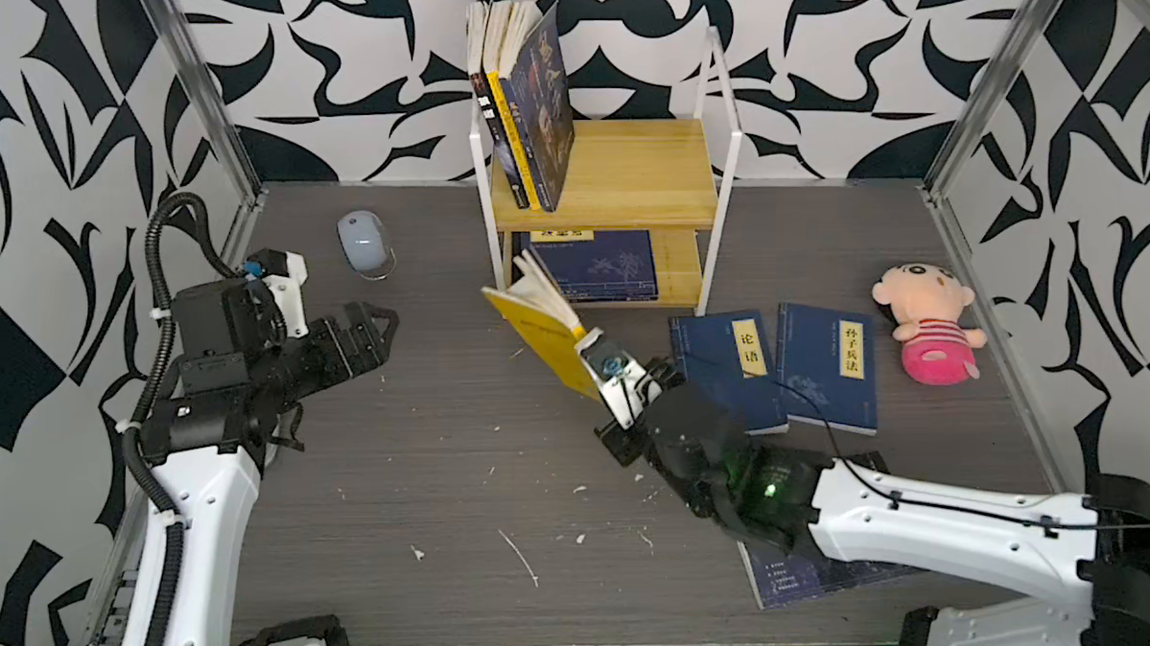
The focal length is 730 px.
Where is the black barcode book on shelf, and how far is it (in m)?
(477, 13), 0.847 m
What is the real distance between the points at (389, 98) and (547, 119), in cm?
37.4
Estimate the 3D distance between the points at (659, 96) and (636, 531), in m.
0.66
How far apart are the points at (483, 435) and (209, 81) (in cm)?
68.5
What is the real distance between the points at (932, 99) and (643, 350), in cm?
63.0
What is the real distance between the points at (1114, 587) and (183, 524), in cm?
57.0
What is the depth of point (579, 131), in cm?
103.0
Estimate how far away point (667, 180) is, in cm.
95.4
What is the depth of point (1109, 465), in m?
0.91
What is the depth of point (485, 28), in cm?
82.6
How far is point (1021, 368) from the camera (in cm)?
107.0
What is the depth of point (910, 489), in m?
0.53
